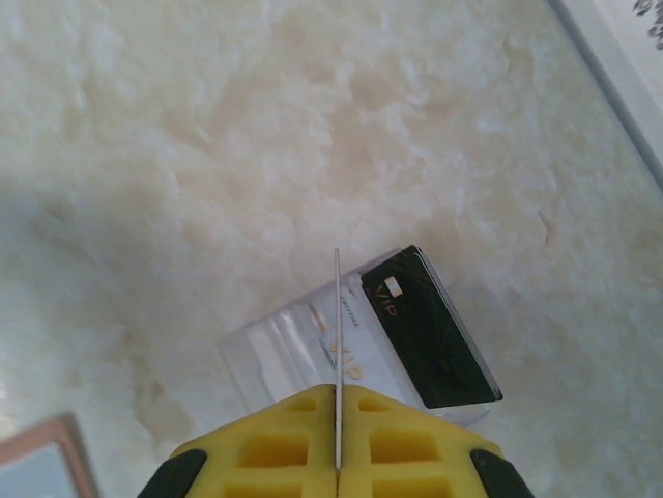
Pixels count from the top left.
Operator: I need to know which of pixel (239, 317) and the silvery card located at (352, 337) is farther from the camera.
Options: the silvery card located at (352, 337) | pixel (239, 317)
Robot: pixel (239, 317)
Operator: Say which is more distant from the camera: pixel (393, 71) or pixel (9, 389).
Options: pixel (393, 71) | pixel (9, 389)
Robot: pixel (393, 71)
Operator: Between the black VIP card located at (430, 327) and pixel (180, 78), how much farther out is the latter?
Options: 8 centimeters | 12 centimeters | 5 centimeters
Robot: 8 centimeters
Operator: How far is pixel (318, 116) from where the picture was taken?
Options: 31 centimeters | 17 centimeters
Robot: 31 centimeters
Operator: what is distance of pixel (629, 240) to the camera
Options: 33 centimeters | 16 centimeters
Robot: 33 centimeters
